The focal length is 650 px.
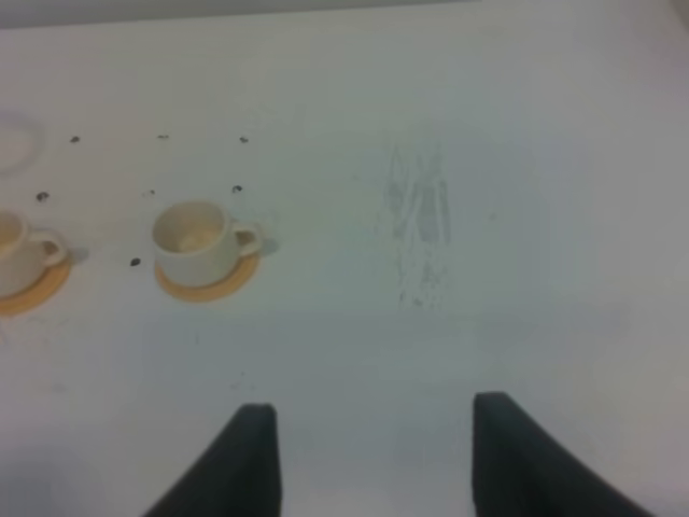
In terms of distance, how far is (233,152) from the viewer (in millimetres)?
548

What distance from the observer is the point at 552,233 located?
458mm

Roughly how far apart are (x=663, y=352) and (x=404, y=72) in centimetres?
34.2

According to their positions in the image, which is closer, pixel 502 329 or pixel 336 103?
pixel 502 329

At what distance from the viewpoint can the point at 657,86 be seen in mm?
556

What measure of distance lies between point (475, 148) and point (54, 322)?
0.341m

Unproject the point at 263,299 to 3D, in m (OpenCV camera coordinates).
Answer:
(-0.054, 0.025, 0.441)

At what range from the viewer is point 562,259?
441mm

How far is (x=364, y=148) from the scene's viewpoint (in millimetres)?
538

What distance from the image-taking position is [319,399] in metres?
0.387

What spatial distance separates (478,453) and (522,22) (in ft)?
2.021

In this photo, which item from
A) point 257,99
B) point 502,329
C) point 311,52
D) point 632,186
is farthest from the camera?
point 311,52

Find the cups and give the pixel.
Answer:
[16,257]

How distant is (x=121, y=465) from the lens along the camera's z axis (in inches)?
14.59

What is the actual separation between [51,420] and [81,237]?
0.154m

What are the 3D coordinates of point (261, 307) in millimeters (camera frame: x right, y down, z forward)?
(-55, 30, 437)

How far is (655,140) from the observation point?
0.512 metres

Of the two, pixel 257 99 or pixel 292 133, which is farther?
pixel 257 99
